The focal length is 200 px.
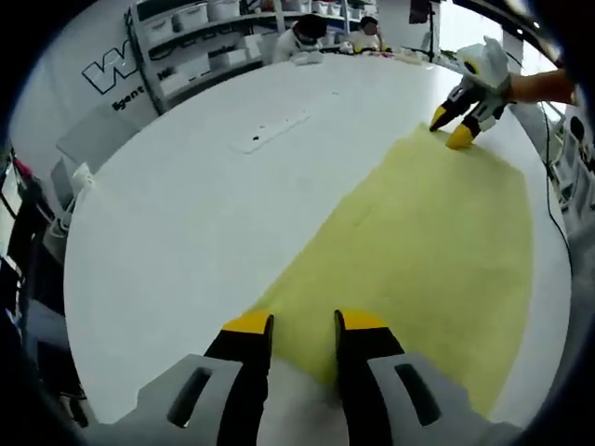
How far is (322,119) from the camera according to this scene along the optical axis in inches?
11.05

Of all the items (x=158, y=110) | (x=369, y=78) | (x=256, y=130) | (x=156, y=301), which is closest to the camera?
(x=156, y=301)

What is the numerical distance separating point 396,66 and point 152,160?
101.8cm

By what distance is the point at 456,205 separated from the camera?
158mm

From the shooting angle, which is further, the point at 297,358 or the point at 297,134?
the point at 297,134

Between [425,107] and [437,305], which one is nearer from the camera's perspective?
[437,305]

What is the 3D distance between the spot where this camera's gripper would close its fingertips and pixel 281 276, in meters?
0.024

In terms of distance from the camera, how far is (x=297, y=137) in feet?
0.831

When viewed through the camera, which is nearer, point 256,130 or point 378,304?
point 378,304

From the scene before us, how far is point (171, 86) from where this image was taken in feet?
3.696

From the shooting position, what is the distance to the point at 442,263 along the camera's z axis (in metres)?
0.128

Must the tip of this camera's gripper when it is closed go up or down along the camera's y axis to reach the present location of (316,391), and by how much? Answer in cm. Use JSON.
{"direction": "down", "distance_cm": 5.9}

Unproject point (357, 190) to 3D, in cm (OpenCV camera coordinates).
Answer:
(5.4, -3.0, 18.2)

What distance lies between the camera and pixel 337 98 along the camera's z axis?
0.337 metres

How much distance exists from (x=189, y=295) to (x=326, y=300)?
11.4 centimetres

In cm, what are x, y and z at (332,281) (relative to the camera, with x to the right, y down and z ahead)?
(2.2, 4.2, 13.4)

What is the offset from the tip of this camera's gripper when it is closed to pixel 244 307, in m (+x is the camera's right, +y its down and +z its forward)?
(-0.040, 0.012, 0.008)

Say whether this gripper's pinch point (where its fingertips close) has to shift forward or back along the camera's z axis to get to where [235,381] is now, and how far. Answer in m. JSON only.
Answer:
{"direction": "back", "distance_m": 0.077}

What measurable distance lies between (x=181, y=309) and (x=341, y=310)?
12.9cm

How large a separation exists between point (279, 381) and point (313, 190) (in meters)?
0.167

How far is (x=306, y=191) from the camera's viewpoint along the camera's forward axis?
0.627 ft

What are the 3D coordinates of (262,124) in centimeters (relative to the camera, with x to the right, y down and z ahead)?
(-6.3, -16.0, 29.2)

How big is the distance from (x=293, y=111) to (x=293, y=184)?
19.2 cm

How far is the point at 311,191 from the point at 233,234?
0.084 m

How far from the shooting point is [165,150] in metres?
0.310

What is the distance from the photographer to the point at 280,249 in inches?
6.21

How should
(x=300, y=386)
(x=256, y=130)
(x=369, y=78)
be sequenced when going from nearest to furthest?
(x=300, y=386) → (x=256, y=130) → (x=369, y=78)
